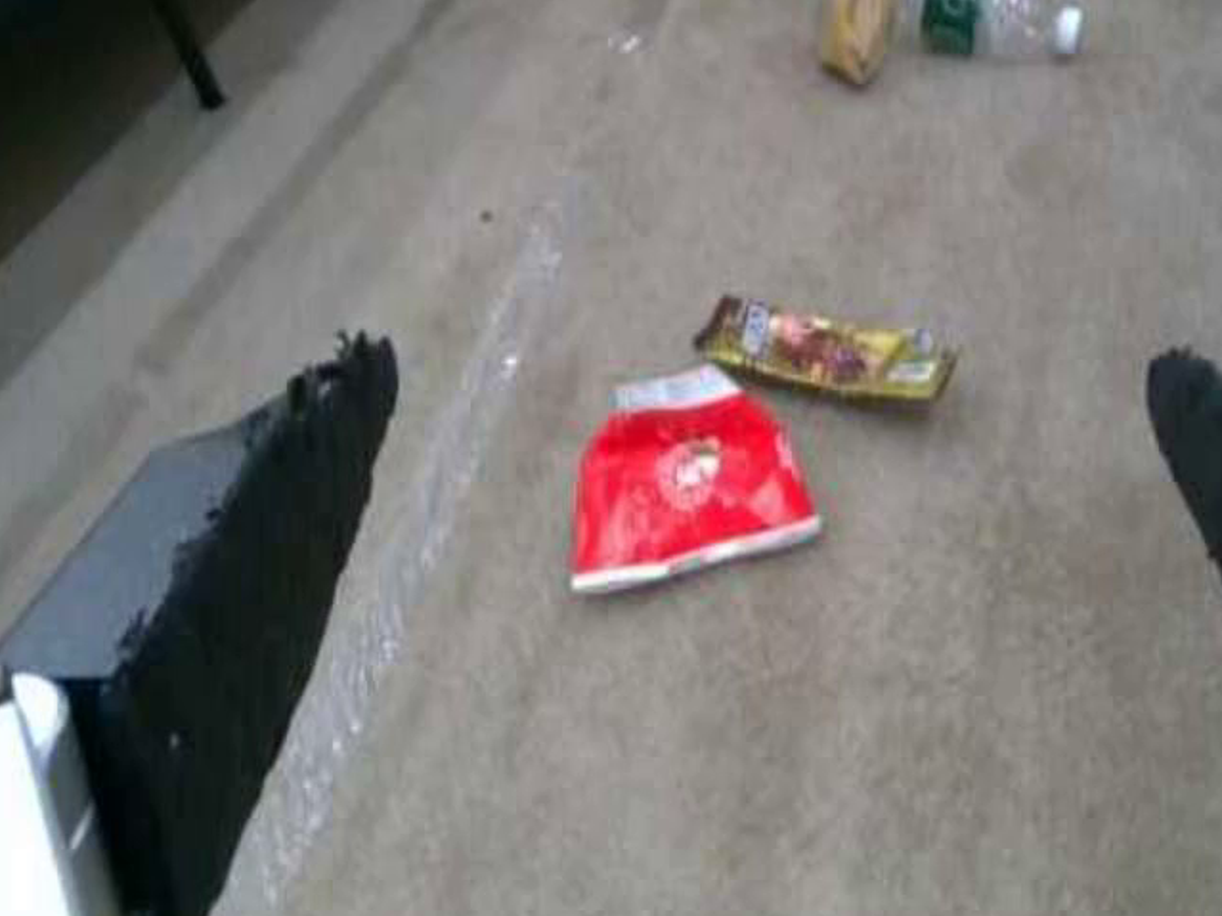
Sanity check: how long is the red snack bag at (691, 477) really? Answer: I'd guess 14.8 cm.
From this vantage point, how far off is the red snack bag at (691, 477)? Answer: Roughly 63.2 cm from the viewpoint.
